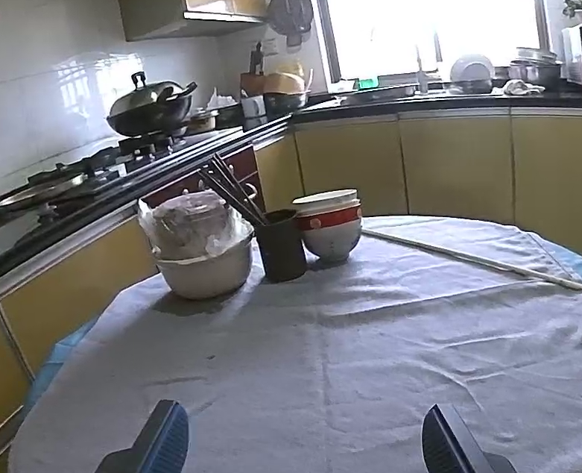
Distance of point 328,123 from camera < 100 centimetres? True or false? False
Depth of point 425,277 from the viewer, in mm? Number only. 680
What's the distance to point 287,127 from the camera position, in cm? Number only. 177.5
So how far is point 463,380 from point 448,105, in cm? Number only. 136.9
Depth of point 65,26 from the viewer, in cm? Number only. 141.0
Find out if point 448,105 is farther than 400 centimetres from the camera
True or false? False
